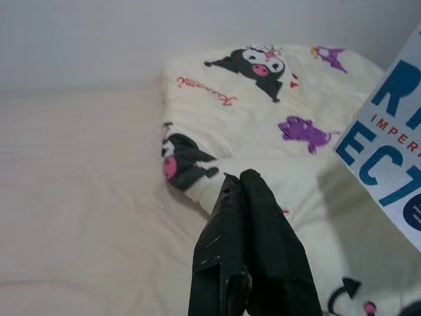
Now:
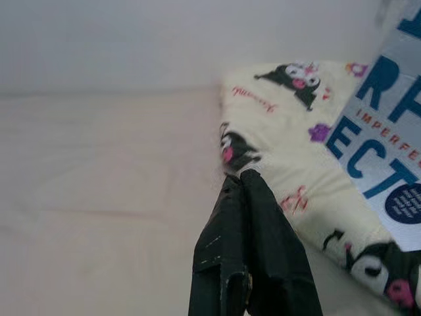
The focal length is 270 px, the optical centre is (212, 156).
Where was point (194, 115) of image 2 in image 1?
[129, 116]
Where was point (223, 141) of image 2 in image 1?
[165, 149]
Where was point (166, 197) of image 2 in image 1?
[78, 241]
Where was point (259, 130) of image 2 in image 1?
[214, 130]
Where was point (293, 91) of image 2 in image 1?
[254, 80]
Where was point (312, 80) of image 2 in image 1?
[276, 66]
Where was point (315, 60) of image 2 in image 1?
[275, 43]
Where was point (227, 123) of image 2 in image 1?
[171, 122]
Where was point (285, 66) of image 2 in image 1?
[241, 51]
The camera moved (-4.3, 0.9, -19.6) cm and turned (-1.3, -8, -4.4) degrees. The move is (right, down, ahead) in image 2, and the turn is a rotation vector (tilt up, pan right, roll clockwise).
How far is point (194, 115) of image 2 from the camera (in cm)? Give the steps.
Match in image 1: (129, 116)
Lens distortion: small
Corrected for the turn = (129, 116) rotated by (1.3, 8, 4.4) degrees = (172, 106)
Parallax in x = 172 - 194 = -22 px
Pixels from centre = 172 - 212 = -40 px
Depth = (focal length × move right - pixels from centre × move ahead) / parallax = (270 × (-4.3) - (-40) × (-19.6)) / (-22) = (-1161 - 784) / (-22) = -1945 / (-22) = 88.4 cm
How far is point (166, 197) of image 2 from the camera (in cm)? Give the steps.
Match in image 1: (78, 241)
Lens distortion: small
Corrected for the turn = (78, 241) rotated by (1.3, 8, 4.4) degrees = (117, 221)
Parallax in x = 117 - 166 = -49 px
Pixels from centre = 117 - 212 = -95 px
Depth = (focal length × move right - pixels from centre × move ahead) / parallax = (270 × (-4.3) - (-95) × (-19.6)) / (-49) = (-1161 - 1862) / (-49) = -3023 / (-49) = 61.7 cm
